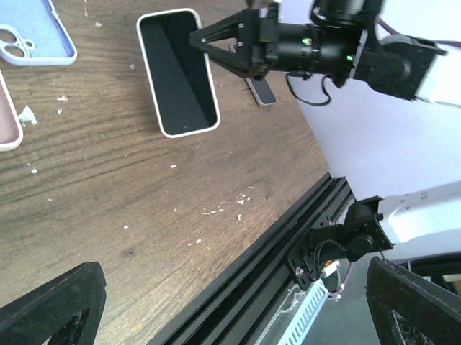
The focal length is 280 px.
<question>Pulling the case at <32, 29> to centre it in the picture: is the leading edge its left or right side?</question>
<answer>right</answer>
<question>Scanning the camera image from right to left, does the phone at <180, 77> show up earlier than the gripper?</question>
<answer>no</answer>
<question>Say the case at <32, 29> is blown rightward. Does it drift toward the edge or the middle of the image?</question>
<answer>the middle</answer>
